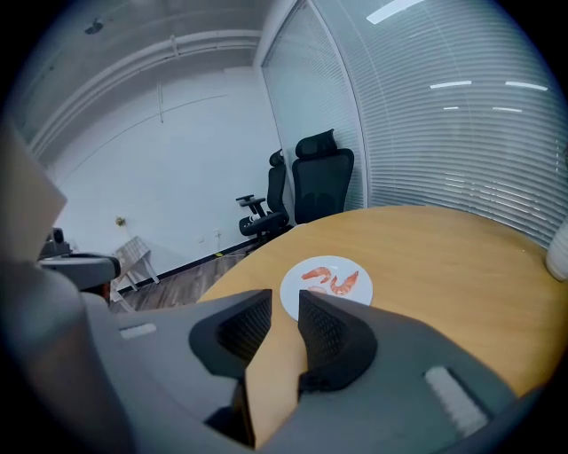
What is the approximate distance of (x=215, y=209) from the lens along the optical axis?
1619 mm

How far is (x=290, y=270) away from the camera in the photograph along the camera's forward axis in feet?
0.868

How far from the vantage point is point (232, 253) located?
1837mm

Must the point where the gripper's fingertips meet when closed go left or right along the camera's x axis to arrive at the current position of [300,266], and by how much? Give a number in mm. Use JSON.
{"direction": "right", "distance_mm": 37}

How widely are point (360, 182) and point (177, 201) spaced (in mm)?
1930

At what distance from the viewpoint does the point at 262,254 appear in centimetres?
35.8

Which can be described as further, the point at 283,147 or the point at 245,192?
the point at 245,192

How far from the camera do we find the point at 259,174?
5.576 feet

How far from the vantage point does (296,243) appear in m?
0.379

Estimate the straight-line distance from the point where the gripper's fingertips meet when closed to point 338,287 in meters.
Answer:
0.146

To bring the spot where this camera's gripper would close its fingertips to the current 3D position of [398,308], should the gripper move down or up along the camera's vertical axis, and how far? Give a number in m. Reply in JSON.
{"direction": "down", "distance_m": 0.072}

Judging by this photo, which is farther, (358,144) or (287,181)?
(287,181)

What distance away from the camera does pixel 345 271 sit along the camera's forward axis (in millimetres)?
227

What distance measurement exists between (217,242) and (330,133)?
1804mm

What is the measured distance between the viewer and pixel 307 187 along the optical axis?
0.980 meters

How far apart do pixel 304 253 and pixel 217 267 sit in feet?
5.359

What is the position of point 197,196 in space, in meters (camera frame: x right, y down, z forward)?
(-1.113, -0.344, 1.486)

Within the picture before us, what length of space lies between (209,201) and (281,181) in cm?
97.1

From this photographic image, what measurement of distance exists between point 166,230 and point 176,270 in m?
0.596

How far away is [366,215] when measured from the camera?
449 mm

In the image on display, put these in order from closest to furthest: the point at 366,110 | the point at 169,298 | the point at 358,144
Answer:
the point at 366,110 → the point at 358,144 → the point at 169,298

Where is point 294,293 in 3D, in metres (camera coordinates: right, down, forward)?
(0.014, 0.118, 0.212)

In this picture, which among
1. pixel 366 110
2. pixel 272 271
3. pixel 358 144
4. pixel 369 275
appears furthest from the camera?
pixel 358 144

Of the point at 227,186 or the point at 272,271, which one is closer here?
the point at 272,271

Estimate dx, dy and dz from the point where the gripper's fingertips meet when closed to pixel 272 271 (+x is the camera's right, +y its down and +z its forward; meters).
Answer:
(-0.023, 0.054, 0.181)

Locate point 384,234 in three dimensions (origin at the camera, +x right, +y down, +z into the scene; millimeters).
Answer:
(268, 29, 316)

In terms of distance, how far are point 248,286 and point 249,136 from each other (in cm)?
180.7
